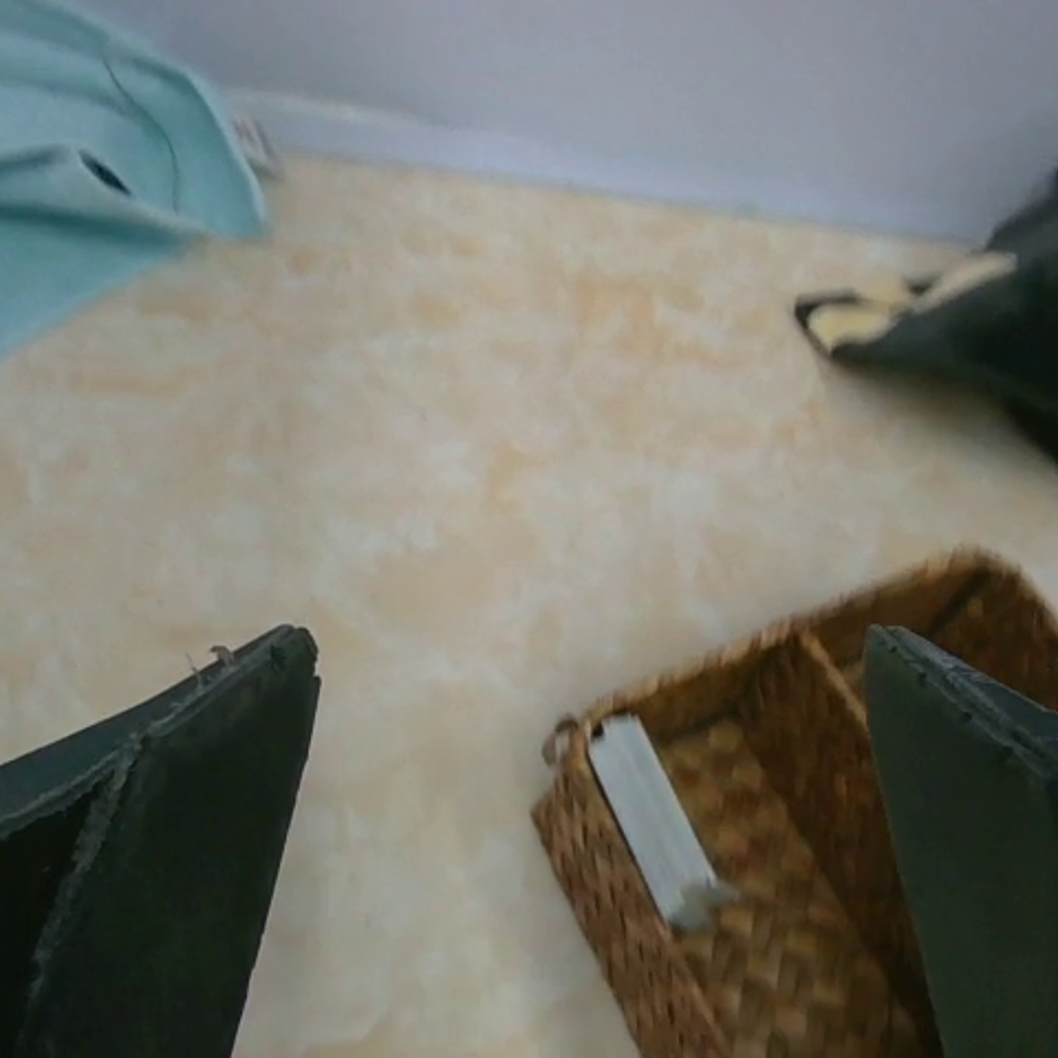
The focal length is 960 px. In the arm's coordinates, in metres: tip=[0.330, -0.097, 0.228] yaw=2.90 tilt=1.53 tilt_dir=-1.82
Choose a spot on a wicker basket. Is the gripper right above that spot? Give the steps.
Wicker basket: at (787, 981)
Where the gripper would land: (469, 974)
Gap right in the picture ≈ 0.111 m
Gap up in the picture ≈ 0.002 m
Picture right, in the arm's axes = (cos(yaw), sin(yaw)) = (cos(2.90), sin(2.90)) = (-0.971, 0.239)
Picture up, in the arm's axes = (-sin(yaw), cos(yaw)) = (-0.239, -0.971)
Move = gap right · picture right + gap up · picture up = 0.111 · (-0.971, 0.239) + 0.002 · (-0.239, -0.971) = (-0.108, 0.025) m
New position = tip + move = (0.330, -0.097) + (-0.108, 0.025) = (0.222, -0.072) m
Length of the move = √((-0.108)² + 0.025²) = 0.111 m
Lined up (within 0.02 m)? 0.111 ≥ 0.02, so no
